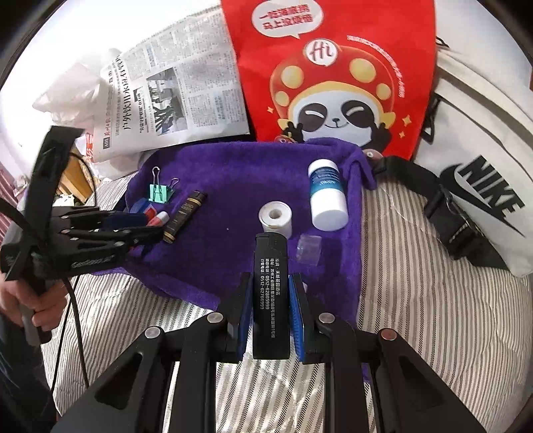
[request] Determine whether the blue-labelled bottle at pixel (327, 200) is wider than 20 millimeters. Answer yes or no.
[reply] Yes
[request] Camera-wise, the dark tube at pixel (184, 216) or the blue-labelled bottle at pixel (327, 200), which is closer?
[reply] The blue-labelled bottle
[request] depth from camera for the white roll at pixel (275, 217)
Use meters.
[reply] Approximately 0.198 meters
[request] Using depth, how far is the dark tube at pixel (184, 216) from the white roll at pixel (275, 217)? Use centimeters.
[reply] Approximately 11.7 centimeters
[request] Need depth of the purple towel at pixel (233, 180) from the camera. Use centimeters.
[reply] Approximately 27.2 centimeters
